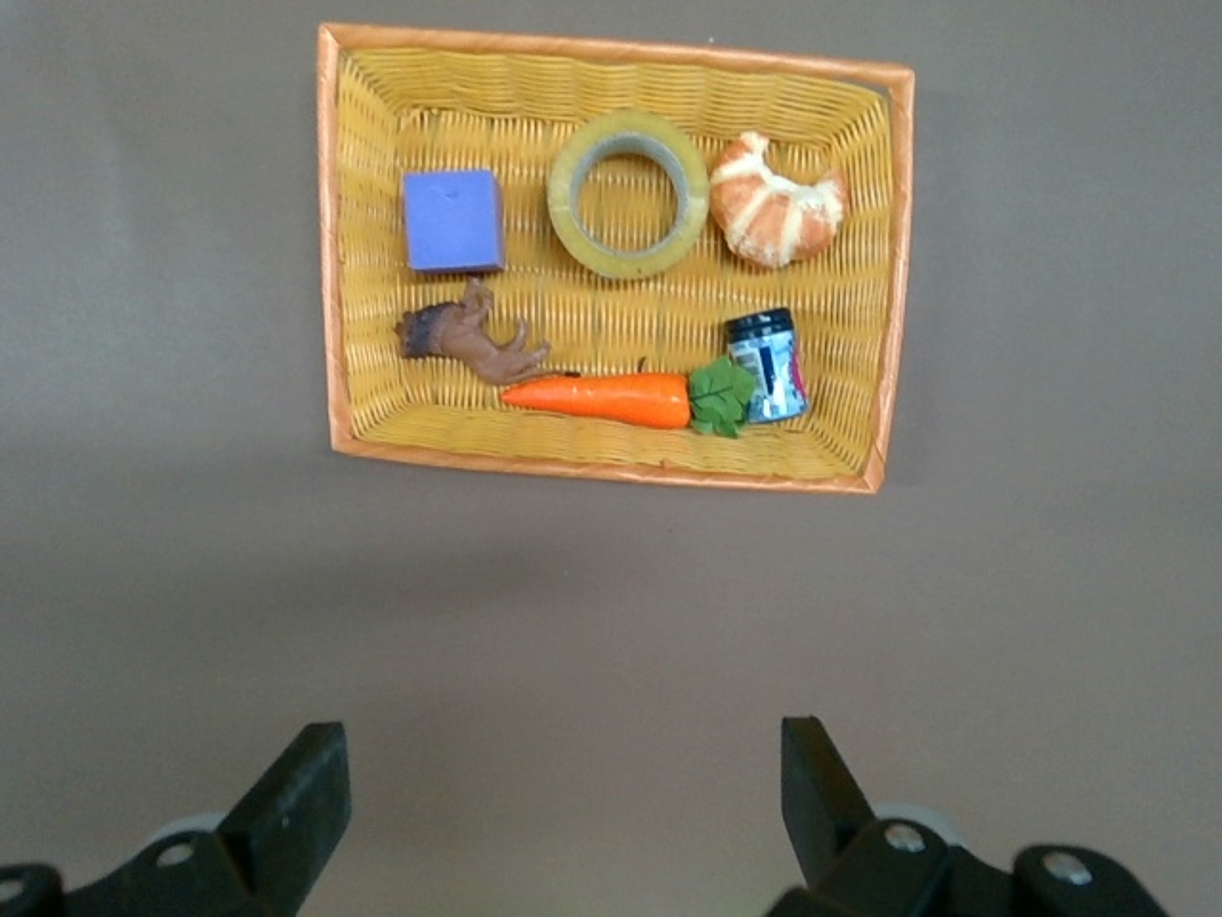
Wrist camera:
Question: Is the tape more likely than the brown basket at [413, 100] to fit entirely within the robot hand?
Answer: Yes

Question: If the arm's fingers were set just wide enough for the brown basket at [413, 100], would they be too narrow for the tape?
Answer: No

